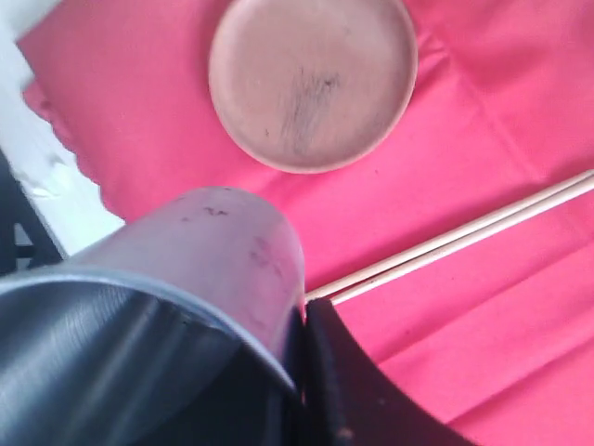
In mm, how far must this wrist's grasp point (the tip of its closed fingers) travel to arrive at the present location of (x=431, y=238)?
222

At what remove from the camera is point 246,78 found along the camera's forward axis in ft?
1.126

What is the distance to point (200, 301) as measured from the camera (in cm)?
7.8

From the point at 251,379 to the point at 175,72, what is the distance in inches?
12.62

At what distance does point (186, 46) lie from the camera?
35.6cm

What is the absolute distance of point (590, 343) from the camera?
30.0 cm

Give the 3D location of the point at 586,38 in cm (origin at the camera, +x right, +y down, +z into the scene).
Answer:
(19.1, -10.9, 30.2)

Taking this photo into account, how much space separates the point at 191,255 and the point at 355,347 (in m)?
0.037

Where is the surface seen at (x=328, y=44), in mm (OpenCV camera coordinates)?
(24, -116, 333)

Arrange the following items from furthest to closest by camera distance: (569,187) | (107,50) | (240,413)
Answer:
(107,50)
(569,187)
(240,413)

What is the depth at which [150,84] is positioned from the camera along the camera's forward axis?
362 millimetres

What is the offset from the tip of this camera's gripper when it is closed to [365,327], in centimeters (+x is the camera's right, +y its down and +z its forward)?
(4.9, 5.4, 20.9)

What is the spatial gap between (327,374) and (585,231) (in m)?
0.288

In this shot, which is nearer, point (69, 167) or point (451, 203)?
point (451, 203)

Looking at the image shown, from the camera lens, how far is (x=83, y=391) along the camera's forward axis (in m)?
0.115

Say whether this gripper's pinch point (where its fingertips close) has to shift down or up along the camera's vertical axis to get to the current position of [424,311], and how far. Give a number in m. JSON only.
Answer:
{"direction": "down", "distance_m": 0.041}

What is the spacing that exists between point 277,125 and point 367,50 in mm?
83

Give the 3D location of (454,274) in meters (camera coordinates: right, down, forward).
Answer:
(0.110, 0.048, 0.318)

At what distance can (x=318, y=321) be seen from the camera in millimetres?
101

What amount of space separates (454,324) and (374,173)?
118 millimetres

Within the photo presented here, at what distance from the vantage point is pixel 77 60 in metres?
0.373

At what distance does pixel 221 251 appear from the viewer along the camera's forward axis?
3.88 inches

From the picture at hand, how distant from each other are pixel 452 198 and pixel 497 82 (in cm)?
8.4

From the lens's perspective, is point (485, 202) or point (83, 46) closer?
point (485, 202)

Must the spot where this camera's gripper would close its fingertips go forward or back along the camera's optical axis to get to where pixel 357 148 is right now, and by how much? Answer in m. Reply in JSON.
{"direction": "forward", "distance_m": 0.202}

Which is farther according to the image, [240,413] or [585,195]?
[585,195]

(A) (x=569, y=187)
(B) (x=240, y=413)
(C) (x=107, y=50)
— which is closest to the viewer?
(B) (x=240, y=413)
